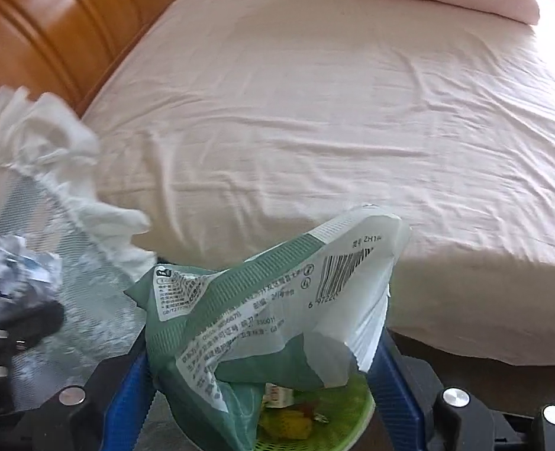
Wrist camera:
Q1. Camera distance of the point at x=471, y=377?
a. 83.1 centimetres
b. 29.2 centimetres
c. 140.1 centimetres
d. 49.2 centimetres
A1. a

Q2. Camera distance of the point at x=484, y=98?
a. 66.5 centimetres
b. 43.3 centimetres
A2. a

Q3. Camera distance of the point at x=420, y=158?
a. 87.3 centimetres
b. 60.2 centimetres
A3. b

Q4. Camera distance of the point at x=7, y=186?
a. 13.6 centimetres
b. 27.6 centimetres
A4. b

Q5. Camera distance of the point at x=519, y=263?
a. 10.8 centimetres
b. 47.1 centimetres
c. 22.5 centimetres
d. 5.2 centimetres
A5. b

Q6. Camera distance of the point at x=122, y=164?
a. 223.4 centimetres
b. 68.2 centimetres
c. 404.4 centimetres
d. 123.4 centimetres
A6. b

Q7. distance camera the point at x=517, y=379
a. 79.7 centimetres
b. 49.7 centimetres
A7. a

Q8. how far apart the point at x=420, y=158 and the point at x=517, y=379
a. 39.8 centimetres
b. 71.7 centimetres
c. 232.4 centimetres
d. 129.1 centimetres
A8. b

